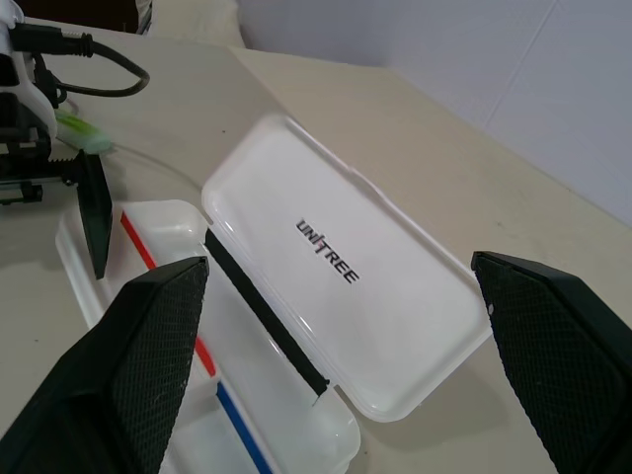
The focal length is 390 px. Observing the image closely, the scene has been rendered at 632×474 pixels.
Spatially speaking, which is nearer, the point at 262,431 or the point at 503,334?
the point at 503,334

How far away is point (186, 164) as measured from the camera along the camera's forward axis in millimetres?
358

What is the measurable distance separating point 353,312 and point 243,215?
0.092 metres

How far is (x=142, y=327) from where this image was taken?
6.5 cm

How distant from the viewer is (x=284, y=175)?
0.240m

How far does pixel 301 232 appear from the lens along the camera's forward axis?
0.741 ft

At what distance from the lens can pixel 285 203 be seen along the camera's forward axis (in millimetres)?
235

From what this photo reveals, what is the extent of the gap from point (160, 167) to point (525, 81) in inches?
25.08

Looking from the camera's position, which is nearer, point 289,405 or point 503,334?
point 503,334

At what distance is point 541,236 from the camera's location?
0.456 metres

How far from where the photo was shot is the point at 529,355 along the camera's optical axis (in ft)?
0.252

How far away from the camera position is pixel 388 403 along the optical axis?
0.640 ft

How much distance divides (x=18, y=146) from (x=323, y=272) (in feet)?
0.574

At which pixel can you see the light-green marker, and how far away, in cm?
(81, 134), 31.3 cm

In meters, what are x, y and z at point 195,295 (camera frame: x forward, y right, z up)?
(0.093, -0.028, -0.014)

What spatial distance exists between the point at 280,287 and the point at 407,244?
0.248ft

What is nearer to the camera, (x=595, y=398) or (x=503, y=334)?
(x=595, y=398)

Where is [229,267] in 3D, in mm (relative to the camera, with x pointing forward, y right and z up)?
(241, -50, -19)
